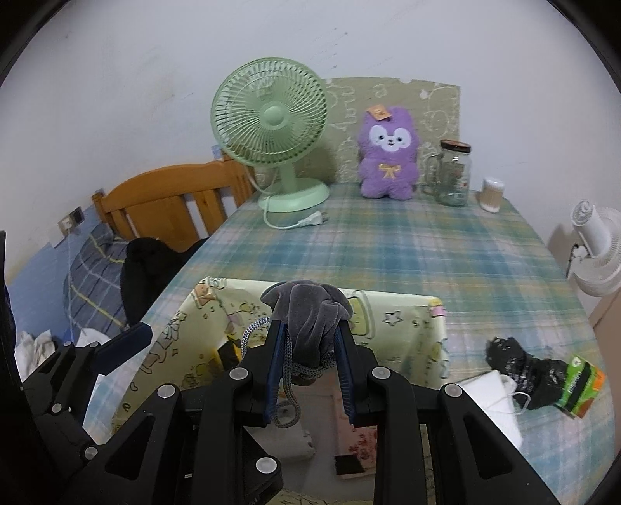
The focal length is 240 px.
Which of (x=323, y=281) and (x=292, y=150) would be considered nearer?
(x=323, y=281)

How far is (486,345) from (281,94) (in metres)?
0.466

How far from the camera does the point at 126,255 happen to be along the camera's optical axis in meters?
0.636

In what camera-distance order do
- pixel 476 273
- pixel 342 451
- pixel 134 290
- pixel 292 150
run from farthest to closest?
pixel 134 290 → pixel 292 150 → pixel 476 273 → pixel 342 451

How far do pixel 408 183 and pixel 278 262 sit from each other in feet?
1.077

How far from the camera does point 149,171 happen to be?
683 mm

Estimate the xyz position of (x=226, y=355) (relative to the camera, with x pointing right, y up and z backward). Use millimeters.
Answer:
(-72, -76, -191)

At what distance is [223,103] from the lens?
32.2 cm

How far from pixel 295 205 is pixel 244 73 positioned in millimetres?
294

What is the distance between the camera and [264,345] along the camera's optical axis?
0.097 meters

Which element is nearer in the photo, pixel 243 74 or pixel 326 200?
pixel 243 74

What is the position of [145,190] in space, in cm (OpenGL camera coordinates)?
(-62.4, 29.4, -72.6)

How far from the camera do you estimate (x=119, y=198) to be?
78.2 centimetres

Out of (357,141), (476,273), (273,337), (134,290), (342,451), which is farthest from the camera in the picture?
(134,290)

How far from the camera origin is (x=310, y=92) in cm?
33.6

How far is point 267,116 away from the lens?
34.0 cm

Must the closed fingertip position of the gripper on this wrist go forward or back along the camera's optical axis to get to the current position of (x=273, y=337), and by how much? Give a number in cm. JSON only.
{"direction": "back", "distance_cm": 2.6}

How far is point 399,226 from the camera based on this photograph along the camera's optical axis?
0.405 m

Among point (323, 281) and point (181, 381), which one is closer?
point (181, 381)

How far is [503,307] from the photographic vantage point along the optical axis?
0.234m

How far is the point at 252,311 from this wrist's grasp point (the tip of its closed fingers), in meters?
0.086

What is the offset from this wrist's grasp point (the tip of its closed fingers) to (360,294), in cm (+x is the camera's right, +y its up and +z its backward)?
(3.5, 1.8, -3.4)

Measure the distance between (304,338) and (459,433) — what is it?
8.1 centimetres

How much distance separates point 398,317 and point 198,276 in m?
0.320

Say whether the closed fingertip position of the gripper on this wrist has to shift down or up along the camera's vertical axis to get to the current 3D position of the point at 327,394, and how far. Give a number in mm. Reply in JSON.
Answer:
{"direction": "down", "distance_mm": 75}

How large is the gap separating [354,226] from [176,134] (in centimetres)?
63.1

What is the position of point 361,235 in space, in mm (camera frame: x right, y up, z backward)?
(90, 55, -398)
